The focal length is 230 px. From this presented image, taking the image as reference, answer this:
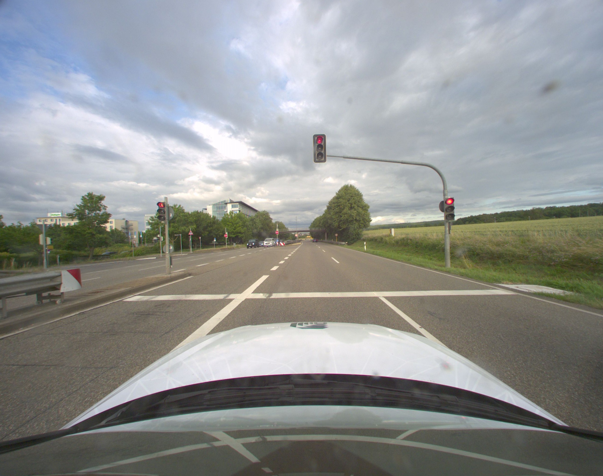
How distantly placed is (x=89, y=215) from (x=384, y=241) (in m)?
55.5

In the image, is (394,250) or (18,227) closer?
(394,250)

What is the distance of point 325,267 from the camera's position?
1161 cm

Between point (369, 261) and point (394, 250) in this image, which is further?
point (394, 250)

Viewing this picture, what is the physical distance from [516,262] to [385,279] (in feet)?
24.8

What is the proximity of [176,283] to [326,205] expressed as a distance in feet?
169

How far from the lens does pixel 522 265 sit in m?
10.2

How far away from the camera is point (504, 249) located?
11.7 m

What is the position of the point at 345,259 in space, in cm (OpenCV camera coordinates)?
(287, 160, 1635)

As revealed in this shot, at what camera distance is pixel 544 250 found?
32.7 feet

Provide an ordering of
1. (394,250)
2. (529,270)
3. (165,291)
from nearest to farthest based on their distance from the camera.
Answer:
(165,291)
(529,270)
(394,250)

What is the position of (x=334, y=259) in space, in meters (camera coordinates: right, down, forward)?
(2.09, 1.61, 16.39)

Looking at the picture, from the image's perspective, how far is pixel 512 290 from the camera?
6164 mm

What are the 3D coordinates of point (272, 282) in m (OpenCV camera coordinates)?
(-1.16, 1.59, 7.92)

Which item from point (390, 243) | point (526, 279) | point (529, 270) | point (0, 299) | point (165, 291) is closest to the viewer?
point (0, 299)

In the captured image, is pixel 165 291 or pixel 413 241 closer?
pixel 165 291

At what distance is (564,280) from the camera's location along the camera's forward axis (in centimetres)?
688

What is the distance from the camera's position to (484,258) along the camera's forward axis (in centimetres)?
1285

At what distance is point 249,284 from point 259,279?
2.97 ft

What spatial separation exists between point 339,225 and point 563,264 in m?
41.0

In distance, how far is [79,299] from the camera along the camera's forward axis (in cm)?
559

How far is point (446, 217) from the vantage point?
11.1 meters

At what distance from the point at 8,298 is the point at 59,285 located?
83 centimetres
